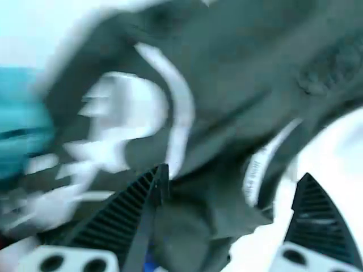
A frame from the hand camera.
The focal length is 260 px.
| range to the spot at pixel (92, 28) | 6.8 inches |
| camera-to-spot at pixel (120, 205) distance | 3.6 inches |
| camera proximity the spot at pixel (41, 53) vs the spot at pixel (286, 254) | the spot at pixel (286, 254) |
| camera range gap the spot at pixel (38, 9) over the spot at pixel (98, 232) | 3.7 inches |
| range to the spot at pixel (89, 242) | 3.0 inches |
